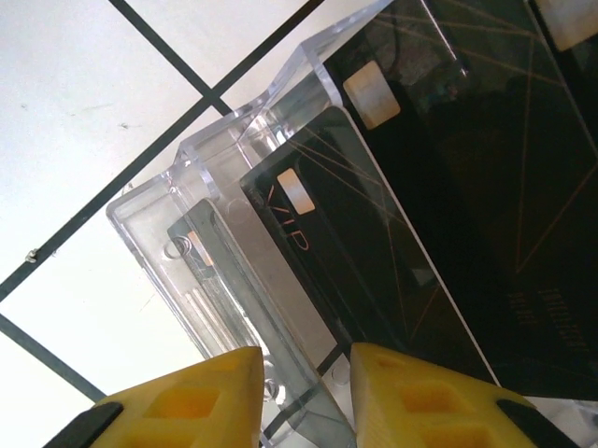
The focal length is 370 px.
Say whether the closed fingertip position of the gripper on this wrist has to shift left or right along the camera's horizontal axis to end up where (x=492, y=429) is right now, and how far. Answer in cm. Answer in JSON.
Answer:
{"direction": "right", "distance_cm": 2.7}

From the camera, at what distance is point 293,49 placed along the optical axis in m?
0.138

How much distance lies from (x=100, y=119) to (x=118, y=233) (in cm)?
3.9

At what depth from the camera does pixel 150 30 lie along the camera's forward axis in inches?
4.97

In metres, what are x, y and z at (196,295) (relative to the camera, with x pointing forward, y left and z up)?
(0.130, 0.036, -0.024)

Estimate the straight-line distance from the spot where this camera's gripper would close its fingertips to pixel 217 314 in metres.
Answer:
0.050

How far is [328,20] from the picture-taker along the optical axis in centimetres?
14.3

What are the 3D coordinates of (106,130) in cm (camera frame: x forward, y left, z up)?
(12.3, 6.5, 3.3)

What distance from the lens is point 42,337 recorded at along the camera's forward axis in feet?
0.387

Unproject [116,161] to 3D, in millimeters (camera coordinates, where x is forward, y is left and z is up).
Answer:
(123, 61, 23)

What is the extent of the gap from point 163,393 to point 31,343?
0.078 meters

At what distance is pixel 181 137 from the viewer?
0.423 ft

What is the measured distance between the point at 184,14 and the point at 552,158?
0.413 ft

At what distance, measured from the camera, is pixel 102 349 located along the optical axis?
12.2 centimetres

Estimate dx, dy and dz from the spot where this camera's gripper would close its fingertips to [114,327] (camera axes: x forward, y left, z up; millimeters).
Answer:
(30, 64, 1)

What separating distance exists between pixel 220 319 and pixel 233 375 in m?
0.061

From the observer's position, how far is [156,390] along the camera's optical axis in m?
0.068

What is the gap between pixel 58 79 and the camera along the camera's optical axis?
0.391ft

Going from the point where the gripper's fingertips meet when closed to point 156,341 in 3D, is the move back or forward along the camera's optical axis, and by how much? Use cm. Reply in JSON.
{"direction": "forward", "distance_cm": 3.3}

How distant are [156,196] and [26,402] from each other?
0.254 feet

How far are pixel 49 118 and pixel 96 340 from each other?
0.074 meters

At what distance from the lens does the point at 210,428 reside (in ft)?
0.186
